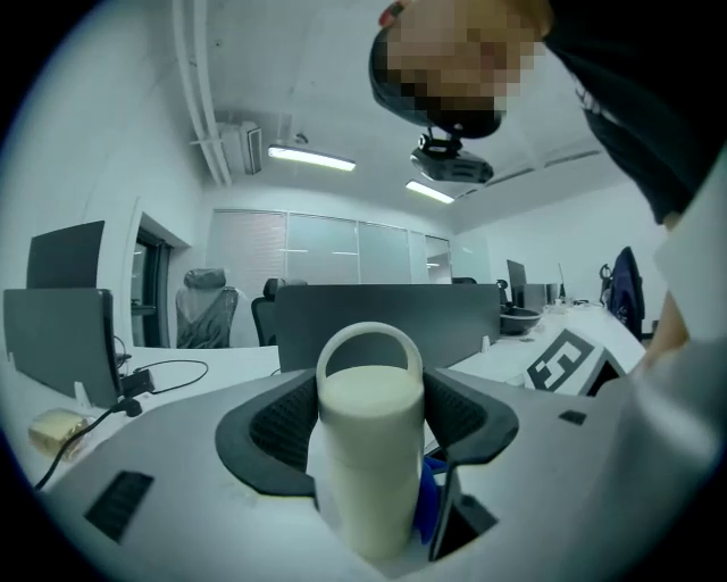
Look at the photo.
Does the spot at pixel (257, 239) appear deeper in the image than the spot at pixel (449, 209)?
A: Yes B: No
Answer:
B
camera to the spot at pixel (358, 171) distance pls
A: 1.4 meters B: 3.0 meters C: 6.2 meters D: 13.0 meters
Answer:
B
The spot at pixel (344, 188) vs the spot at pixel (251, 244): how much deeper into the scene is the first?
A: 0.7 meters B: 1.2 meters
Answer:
A
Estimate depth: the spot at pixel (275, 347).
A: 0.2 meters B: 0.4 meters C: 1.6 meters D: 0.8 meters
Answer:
D
